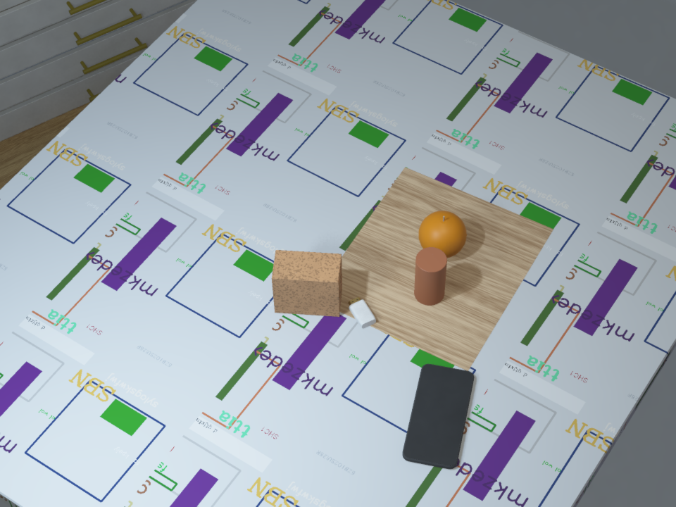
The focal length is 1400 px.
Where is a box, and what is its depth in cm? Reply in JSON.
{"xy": [307, 283], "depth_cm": 197.8}
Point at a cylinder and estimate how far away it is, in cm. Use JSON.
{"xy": [430, 276], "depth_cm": 198.9}
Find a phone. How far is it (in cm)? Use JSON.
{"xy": [438, 416], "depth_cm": 192.7}
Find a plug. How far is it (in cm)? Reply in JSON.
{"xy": [361, 313], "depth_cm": 202.7}
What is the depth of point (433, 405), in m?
1.938
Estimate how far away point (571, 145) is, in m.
2.231
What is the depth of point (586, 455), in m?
1.896
